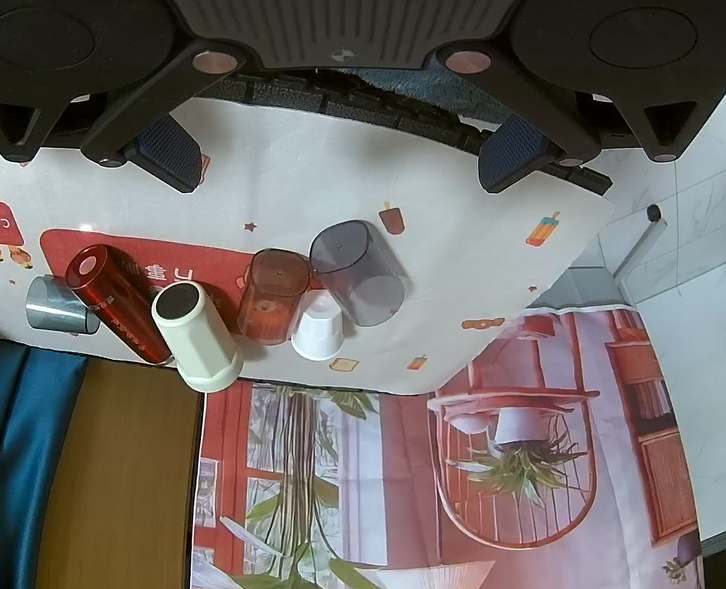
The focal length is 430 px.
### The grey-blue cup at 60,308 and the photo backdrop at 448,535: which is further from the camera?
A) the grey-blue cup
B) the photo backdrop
B

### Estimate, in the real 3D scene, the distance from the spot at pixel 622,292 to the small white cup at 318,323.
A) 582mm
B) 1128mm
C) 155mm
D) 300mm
B

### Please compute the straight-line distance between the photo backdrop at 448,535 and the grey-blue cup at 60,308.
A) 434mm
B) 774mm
B

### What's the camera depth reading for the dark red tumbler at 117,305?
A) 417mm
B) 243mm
A

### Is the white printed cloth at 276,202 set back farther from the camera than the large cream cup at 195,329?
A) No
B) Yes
A

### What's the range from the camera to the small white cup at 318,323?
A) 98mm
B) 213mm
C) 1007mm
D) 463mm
D

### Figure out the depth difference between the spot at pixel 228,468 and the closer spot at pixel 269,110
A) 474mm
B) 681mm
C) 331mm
A

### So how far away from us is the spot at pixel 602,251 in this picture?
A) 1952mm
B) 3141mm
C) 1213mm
C

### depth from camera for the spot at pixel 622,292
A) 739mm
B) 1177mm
B

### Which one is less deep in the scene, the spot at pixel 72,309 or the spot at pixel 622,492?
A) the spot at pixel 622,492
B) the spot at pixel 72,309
B

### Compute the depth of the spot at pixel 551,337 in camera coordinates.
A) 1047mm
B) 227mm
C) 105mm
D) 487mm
A

